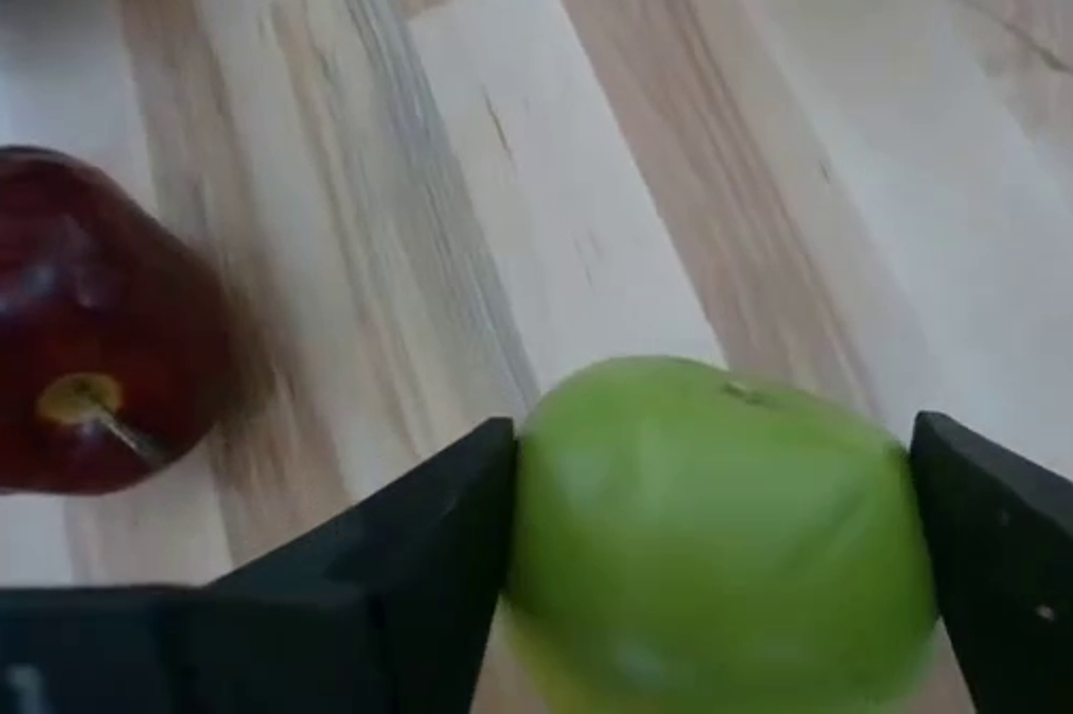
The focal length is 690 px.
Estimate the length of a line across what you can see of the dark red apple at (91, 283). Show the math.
Real size ≈ 6.7 cm
Edges: (91, 167), (91, 494)
Size in pixels = 494 - 167 = 327 px
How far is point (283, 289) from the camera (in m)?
0.153
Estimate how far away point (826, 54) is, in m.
0.146
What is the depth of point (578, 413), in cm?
9.4
